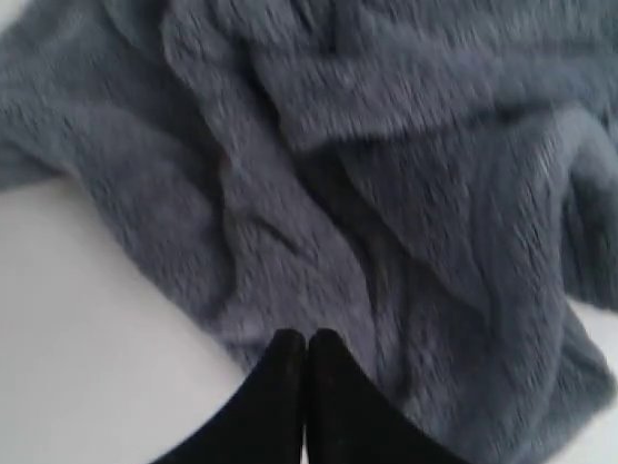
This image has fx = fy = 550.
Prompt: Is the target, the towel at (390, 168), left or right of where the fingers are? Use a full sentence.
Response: The side of the gripper that the towel at (390, 168) is on is the right.

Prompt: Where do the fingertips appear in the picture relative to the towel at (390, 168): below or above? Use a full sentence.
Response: In the picture, the fingertips are below the towel at (390, 168).

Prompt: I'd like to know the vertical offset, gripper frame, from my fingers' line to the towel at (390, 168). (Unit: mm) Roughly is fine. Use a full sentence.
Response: The vertical component of the towel at (390, 168)'s offset from the gripper axis, in the wrist image, is 36mm up.

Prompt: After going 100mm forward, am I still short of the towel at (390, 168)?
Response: No.

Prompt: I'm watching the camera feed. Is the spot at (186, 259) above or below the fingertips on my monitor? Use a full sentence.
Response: In the picture, the spot at (186, 259) is above the fingertips.

